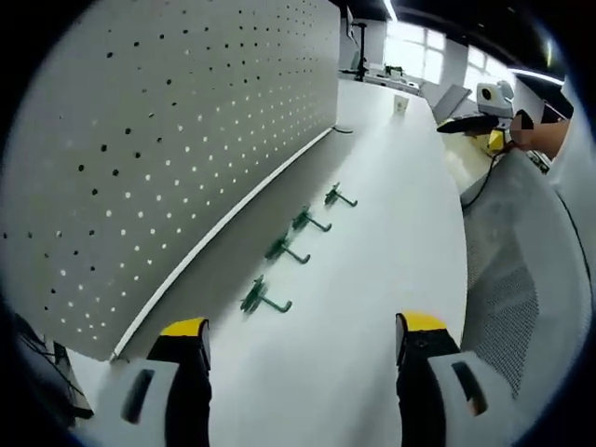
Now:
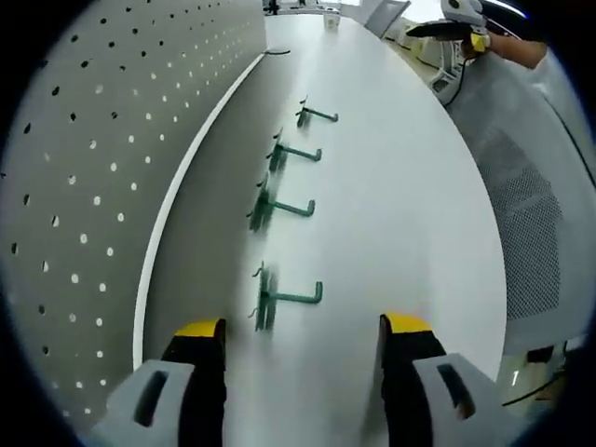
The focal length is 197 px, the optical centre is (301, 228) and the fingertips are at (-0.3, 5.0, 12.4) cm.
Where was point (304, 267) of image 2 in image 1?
[286, 291]
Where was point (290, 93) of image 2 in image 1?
[332, 174]
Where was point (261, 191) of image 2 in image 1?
[282, 237]
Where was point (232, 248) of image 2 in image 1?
[250, 263]
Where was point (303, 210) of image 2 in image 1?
[301, 258]
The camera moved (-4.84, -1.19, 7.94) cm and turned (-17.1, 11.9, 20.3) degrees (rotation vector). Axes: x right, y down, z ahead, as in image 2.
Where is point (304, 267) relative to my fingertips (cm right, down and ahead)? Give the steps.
In image 1: (286, 291)
Lens distortion: small
Corrected for the turn = (286, 291) rotated by (17.1, -11.9, -20.3) degrees = (258, 240)
Shift in x = 258 - 304 = -46 px
Pixels from centre = 258 - 301 = -43 px
Depth = (focal length * move right - pixels from centre * move ahead) / shift = (197 * (-4.84) - (-43) * 7.94) / (-46) = (-953.48 - (-341.42)) / (-46) = -612.06 / (-46) = 13.3 cm
Right of the camera = (x - centre x) * depth / focal length = (304 - 301) * 13.3 / 197 = 0.2 cm
Down from the camera = (y - centre y) * depth / focal length = (267 - 228) * 13.3 / 197 = 2.6 cm
From the fingertips = (right, down, depth) - fingertips = (0.2, 2.6, 13.3) - (-0.3, 5.0, 12.4) = (0.5, -2.4, 0.9) cm
Between the fingers? no
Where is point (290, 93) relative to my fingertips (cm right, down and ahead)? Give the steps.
In image 1: (332, 174)
Lens distortion: too large to triangulate
Estimated depth ≈ 22.3 cm
Right of the camera ≈ -1.5 cm
Down from the camera ≈ -18.3 cm
From the fingertips = (right, down, depth) - fingertips = (-1.5, -18.3, 22.3) - (-0.3, 5.0, 12.4) = (-1.2, -23.3, 9.9) cm
Between the fingers? no
